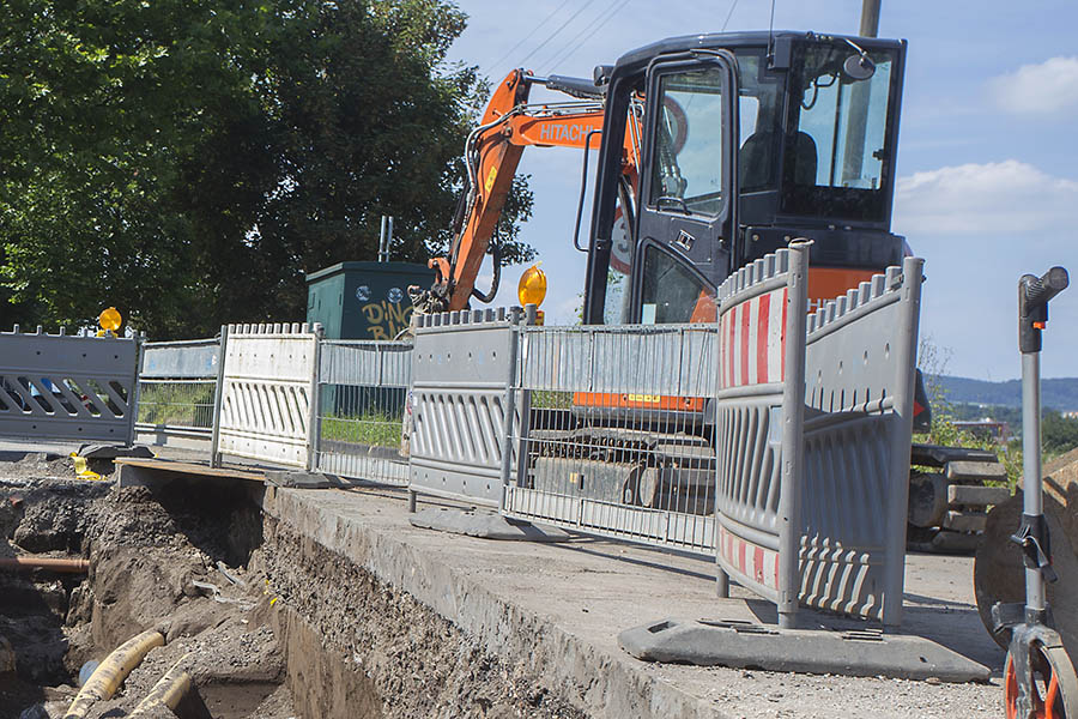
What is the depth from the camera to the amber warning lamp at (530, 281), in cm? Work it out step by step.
Edges: (536, 263), (536, 307)
Physical size across the view ≈ 34.4 cm
Size in pixels = 307 - 263 = 44 px
Focal length ≈ 1250 px
Depth = focal length * physical size / size in pixels = 1250 * 34.4 / 44 = 977.3 cm
